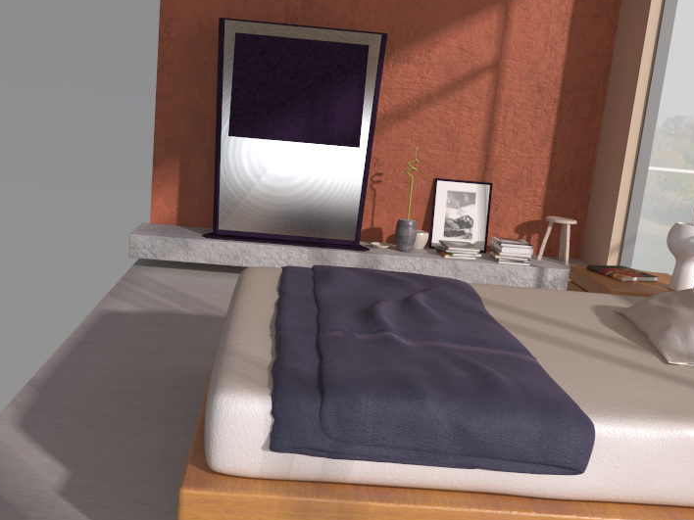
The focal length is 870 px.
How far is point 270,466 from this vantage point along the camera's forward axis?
2.37m

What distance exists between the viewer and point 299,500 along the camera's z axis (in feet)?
7.65

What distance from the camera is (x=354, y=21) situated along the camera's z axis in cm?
670

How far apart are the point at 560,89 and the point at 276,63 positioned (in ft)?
7.36

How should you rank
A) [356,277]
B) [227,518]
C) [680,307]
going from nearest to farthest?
[227,518] → [680,307] → [356,277]

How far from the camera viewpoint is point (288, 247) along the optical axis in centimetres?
641

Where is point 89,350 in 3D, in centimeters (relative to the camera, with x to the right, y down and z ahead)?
(-132, 46, 439)

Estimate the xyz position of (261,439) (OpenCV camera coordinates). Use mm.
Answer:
(-235, 491, 2352)

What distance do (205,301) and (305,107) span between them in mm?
1677

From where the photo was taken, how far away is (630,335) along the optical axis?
342 centimetres

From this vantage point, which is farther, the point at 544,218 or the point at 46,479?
the point at 544,218

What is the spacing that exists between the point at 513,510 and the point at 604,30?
5.31 m

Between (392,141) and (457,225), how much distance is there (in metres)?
0.84

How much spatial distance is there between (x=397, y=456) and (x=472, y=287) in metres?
1.80

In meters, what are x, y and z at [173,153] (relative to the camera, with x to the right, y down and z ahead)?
(-1.36, -0.83, 6.79)

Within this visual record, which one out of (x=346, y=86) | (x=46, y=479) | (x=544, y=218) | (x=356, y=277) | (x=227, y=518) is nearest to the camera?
(x=227, y=518)

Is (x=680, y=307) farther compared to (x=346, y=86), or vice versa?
(x=346, y=86)

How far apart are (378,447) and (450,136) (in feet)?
15.9

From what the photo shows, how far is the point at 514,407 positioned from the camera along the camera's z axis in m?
2.40

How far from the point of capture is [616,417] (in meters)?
2.46

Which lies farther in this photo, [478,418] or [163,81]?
[163,81]

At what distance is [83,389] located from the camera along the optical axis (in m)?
3.82

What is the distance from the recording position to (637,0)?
6.51 m
